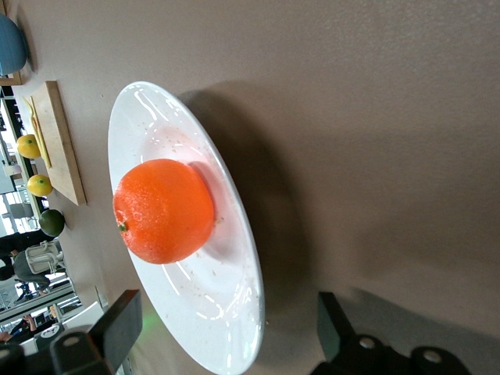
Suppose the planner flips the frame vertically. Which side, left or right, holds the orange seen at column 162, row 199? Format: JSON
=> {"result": "left"}
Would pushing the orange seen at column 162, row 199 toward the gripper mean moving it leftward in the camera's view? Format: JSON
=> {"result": "no"}
